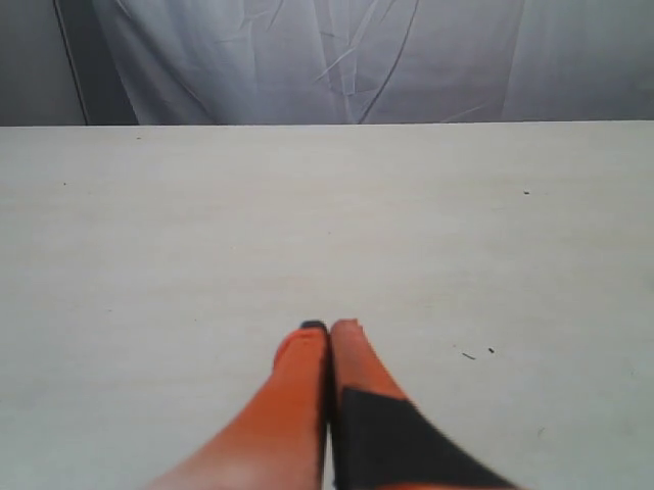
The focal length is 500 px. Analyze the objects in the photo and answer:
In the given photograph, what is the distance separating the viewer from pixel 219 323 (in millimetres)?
368

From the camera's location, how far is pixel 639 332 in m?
0.369

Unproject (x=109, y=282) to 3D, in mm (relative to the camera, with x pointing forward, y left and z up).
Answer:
(403, 171, -48)

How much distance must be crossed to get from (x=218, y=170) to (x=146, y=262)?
17.2 centimetres

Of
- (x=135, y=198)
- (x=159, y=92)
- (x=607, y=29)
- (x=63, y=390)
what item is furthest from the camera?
(x=159, y=92)

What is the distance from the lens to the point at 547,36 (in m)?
0.769

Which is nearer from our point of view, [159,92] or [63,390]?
[63,390]

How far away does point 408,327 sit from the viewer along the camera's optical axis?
0.367 metres

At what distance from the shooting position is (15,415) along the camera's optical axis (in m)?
0.300

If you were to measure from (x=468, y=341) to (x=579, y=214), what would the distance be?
229mm

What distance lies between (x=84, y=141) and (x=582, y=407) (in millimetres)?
593

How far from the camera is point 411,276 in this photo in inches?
16.40

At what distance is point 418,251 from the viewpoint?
1.461ft

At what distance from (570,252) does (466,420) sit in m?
0.217

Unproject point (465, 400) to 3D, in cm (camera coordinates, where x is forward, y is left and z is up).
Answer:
(31.6, -8.7, -11.1)

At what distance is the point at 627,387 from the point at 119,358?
13.11 inches

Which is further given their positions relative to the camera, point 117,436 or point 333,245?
point 333,245

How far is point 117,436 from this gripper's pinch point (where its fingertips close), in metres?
0.228

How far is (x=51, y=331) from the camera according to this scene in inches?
14.08

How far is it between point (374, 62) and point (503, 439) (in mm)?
610

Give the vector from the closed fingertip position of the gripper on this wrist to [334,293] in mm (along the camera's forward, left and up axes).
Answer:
(277, -6, -24)

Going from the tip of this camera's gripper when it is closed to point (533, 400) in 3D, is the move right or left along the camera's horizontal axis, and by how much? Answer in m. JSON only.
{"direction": "right", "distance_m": 0.128}

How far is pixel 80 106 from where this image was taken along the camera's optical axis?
3.358 feet

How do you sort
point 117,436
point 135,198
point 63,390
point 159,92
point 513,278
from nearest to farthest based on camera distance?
point 117,436, point 63,390, point 513,278, point 135,198, point 159,92

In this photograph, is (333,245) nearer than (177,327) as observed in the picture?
No

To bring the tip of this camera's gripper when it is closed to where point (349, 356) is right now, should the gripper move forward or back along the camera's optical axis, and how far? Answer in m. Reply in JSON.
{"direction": "back", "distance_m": 0.023}

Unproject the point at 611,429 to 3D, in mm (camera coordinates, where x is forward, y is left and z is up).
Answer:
(301, -170, -123)
